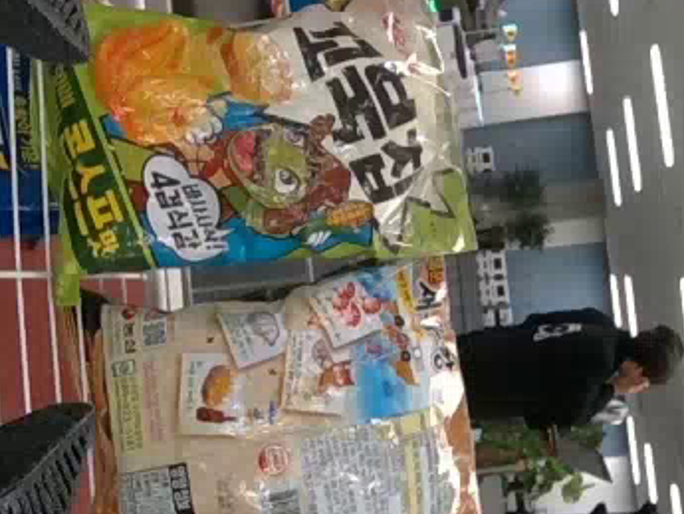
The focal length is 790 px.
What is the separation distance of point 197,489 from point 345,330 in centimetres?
10.4

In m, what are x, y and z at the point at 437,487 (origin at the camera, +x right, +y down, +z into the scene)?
(0.050, 0.121, 0.412)

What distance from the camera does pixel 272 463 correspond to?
385 millimetres

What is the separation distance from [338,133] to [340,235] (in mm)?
53

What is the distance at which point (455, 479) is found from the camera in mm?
420

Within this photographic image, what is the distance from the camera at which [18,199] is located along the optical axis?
0.438m

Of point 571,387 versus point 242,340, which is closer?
point 242,340

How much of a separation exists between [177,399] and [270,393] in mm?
45

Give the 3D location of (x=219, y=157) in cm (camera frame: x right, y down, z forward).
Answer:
(-6.1, -5.0, 39.3)

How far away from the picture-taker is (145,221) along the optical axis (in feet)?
1.245

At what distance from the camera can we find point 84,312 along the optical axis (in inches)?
16.34

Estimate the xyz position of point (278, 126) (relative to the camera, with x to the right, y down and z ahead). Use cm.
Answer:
(-3.2, -6.7, 40.1)

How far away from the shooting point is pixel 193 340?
1.282 feet

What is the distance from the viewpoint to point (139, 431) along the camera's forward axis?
0.384 meters

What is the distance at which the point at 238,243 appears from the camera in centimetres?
39.7

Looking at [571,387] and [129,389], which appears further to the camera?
[571,387]

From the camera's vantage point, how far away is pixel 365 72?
42.0 cm

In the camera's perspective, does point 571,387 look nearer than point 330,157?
No

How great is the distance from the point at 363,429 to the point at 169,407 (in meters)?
0.096

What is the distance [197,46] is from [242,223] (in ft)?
0.311
